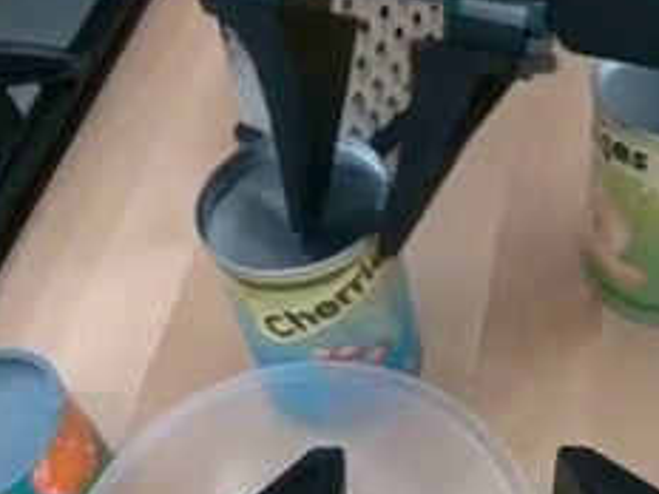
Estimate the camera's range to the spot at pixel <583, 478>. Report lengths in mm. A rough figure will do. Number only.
93
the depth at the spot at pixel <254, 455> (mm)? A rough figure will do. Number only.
335
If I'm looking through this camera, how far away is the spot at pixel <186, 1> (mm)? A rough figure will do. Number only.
592
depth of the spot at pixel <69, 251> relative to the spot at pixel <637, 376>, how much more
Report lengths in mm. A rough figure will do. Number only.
109
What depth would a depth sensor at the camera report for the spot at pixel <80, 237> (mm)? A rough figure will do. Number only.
466
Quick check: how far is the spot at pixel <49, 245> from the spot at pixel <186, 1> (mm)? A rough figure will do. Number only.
204
